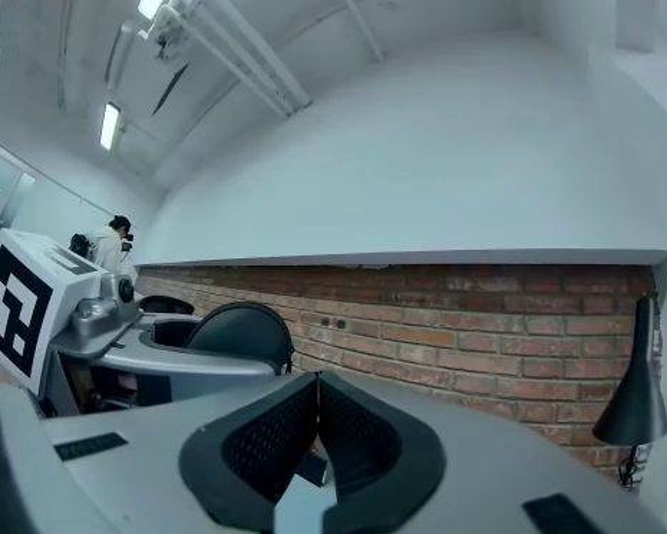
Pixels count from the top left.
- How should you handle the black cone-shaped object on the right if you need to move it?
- Gently, without knocking or tipping it.
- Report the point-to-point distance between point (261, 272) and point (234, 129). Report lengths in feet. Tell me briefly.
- ~7.0ft
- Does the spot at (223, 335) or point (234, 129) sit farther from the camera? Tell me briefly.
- Point (234, 129), by depth.
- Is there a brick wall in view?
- Yes, there is.
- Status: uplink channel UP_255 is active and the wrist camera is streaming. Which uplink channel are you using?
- The active uplink channel is UP_255.
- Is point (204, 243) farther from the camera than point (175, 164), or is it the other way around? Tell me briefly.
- That would be point (175, 164).
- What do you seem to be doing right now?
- Apparently reaching for something with the gripper.
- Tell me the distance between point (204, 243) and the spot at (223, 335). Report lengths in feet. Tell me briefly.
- Best guess: 5.4ft.
